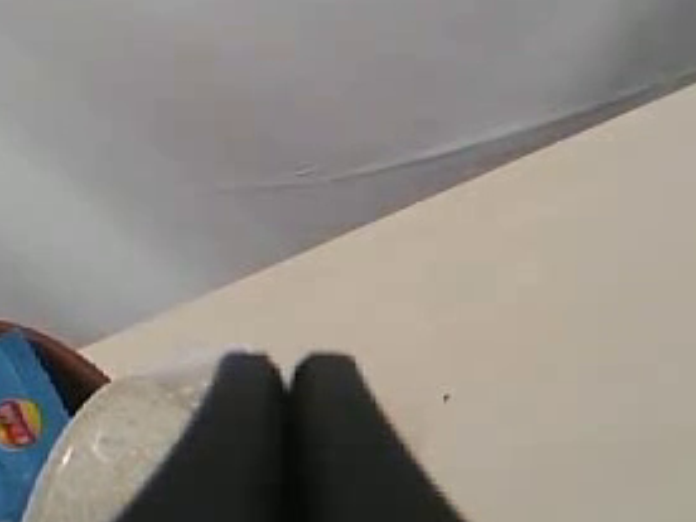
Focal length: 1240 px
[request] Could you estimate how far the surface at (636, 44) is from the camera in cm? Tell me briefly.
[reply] Close to 89.1 cm.
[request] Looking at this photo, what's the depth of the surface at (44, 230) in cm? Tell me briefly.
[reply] About 108.7 cm.
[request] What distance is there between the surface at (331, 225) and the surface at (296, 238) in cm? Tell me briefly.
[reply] I get 3.5 cm.
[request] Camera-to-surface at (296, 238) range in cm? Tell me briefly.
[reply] Roughly 106.4 cm.
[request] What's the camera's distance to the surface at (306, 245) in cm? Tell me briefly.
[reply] 106.5 cm.
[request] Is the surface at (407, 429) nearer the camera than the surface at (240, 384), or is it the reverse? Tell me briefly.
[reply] The closer one is the surface at (240, 384).
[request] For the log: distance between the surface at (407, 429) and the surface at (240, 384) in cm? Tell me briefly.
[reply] I get 43.9 cm.
